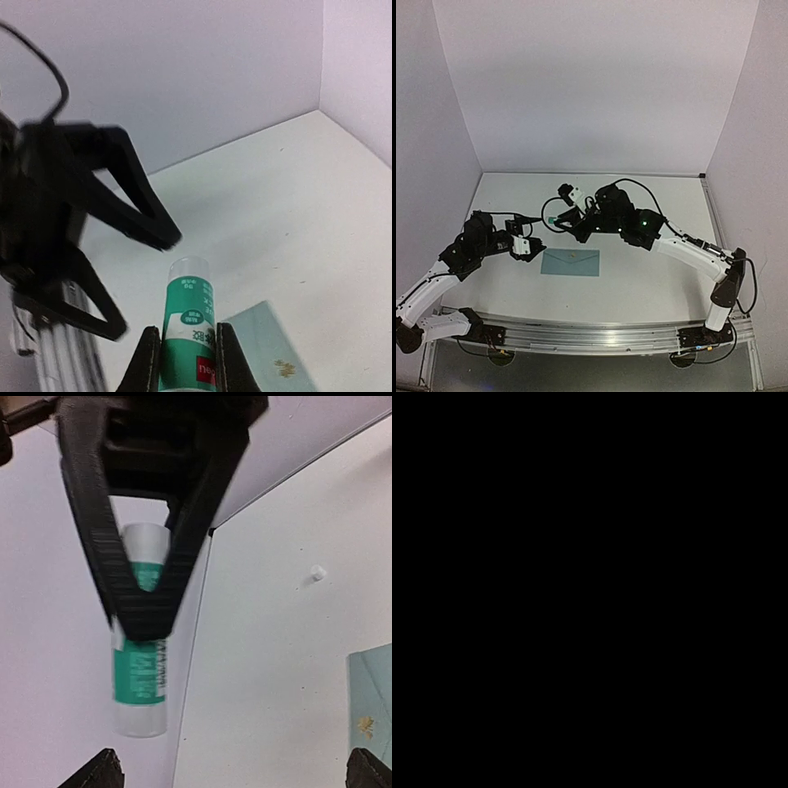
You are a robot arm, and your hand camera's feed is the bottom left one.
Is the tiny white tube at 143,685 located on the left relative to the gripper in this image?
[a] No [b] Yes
[b]

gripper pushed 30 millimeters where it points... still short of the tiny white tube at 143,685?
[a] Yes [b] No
[b]

